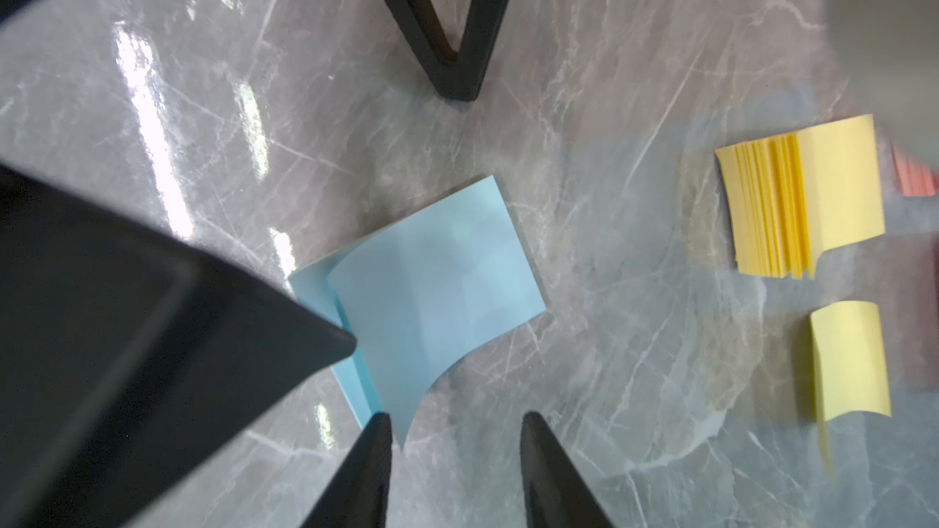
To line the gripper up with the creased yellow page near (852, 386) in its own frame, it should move 7 in to the right and 2 in down.
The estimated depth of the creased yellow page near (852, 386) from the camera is 7 in.
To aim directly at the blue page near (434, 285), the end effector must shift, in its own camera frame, up.
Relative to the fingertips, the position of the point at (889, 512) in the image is lower.
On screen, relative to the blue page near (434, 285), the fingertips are lower.
